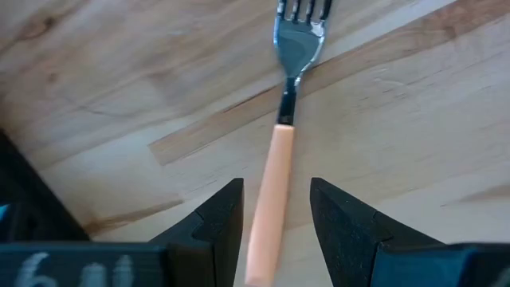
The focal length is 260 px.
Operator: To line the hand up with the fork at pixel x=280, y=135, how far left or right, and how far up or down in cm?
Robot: Right: 0.2 centimeters and up: 1.3 centimeters.
